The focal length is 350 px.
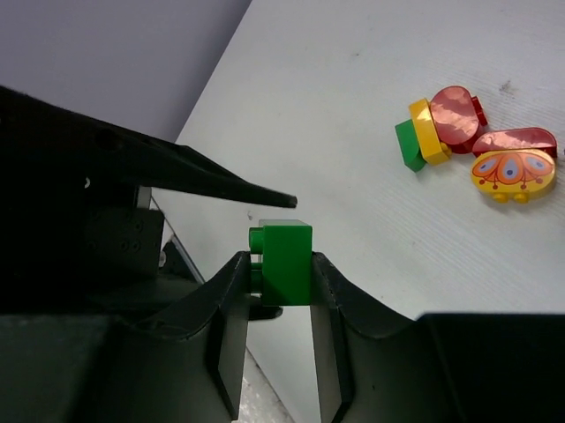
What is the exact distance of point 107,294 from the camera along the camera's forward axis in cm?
13.6

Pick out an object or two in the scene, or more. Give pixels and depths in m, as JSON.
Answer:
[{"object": "green brick", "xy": [283, 252], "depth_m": 0.133}]

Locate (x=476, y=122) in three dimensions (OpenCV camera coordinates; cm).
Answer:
(18.4, -8.2, 32.2)

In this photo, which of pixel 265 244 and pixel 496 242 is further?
pixel 496 242

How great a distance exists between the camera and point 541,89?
12.59 inches

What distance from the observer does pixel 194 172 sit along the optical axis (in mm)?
140

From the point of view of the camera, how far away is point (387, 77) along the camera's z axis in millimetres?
424

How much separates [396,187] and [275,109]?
0.24 meters

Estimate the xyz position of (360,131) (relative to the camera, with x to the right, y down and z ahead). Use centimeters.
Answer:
(10.2, -9.8, 43.5)

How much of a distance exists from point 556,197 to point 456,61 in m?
0.18

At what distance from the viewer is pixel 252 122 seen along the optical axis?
56.8 centimetres

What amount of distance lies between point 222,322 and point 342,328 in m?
0.03

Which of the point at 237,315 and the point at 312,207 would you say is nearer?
the point at 237,315

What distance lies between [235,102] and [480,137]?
0.41m

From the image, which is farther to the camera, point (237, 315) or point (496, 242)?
point (496, 242)

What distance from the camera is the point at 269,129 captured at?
538mm

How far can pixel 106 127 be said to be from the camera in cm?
12.9

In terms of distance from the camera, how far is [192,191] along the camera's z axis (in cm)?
14.1
